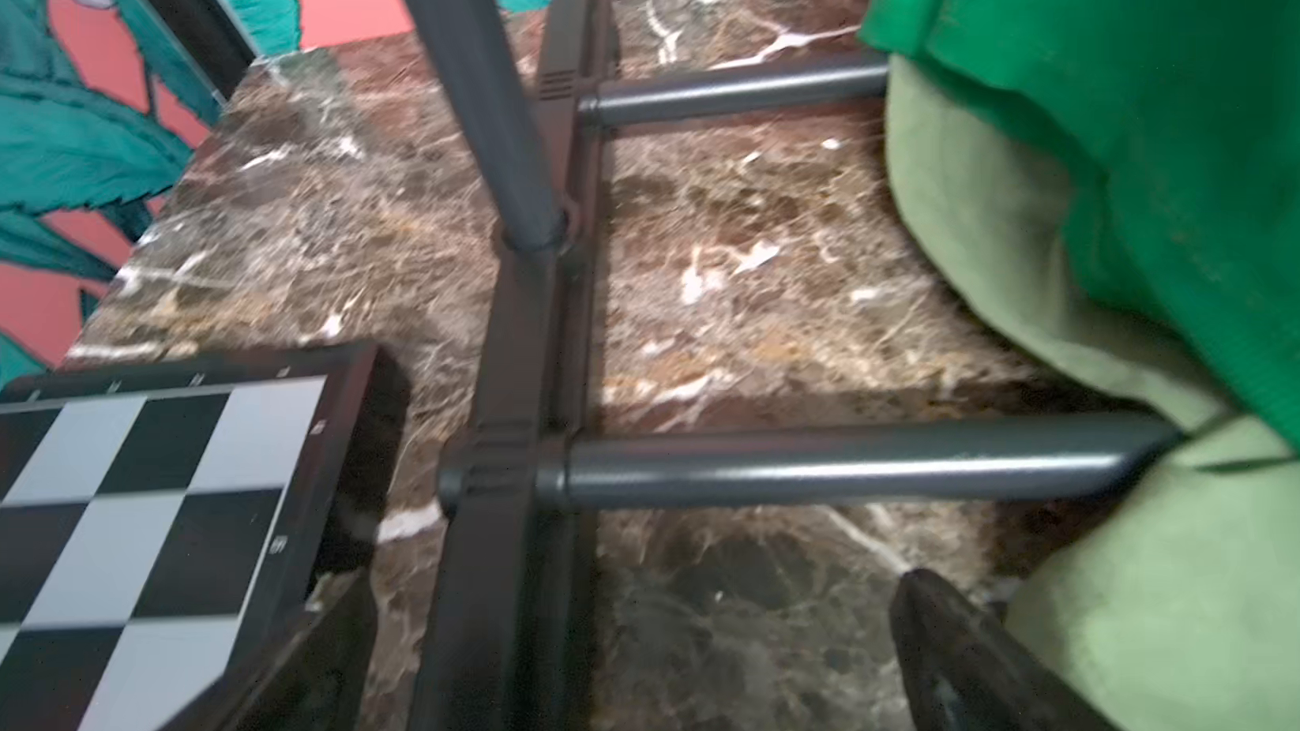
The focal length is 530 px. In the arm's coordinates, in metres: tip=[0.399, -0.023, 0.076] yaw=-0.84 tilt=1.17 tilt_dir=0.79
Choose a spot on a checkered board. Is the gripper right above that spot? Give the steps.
Checkered board: pixel (88, 515)
Going straight down, the gripper lands at: (660, 652)
Offset right in the picture ≈ -0.167 m
Offset up in the picture ≈ 0.033 m
Picture right, in the arm's axes = (cos(yaw), sin(yaw)) = (cos(-0.84), sin(-0.84)) = (0.667, -0.745)
Picture up, in the arm's axes = (-sin(yaw), cos(yaw)) = (0.745, 0.667)
Move = offset right × picture right + offset up × picture up = -0.167 × (0.667, -0.745) + 0.033 × (0.745, 0.667) = (-0.087, 0.146) m
New position = tip + move = (0.399, -0.023) + (-0.087, 0.146) = (0.312, 0.123) m
Distance to move = √((-0.087)² + 0.146²) = 0.170 m
Lined up (within 0.02 m)? 0.170 ≥ 0.02, so no
